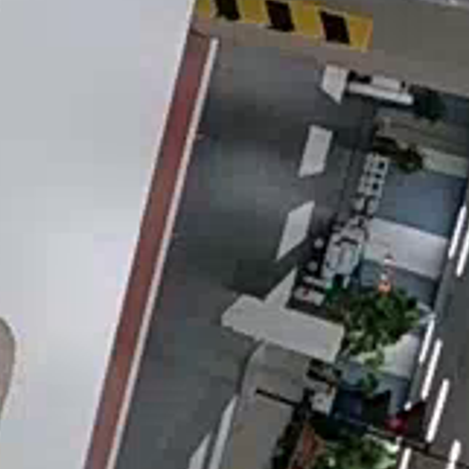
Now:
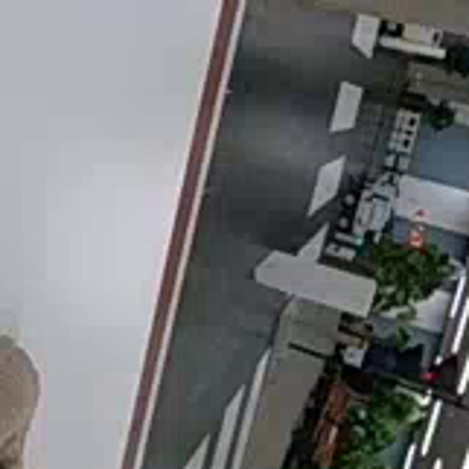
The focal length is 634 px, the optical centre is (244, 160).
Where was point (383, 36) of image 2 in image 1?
[351, 82]
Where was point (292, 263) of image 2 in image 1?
[260, 308]
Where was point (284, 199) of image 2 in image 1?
[251, 243]
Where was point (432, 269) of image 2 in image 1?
[400, 314]
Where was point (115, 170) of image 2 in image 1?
[68, 239]
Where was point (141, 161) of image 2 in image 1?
[94, 229]
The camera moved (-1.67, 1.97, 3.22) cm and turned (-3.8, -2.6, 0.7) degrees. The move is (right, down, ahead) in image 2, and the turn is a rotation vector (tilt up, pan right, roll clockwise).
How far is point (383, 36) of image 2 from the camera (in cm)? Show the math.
Same point in image 1: (351, 82)
Lens distortion: small
Corrected for the turn = (351, 82) rotated by (3.8, 2.6, -0.7) degrees = (381, 37)
Shift in x = 381 - 383 = -2 px, too small to triangulate
Estimated depth ≈ 847.5 cm
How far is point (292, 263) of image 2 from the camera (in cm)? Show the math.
Same point in image 1: (260, 308)
Lens distortion: small
Corrected for the turn = (260, 308) rotated by (3.8, 2.6, -0.7) degrees = (290, 264)
Shift in x = 290 - 292 = -2 px, too small to triangulate
Estimated depth ≈ 501.5 cm
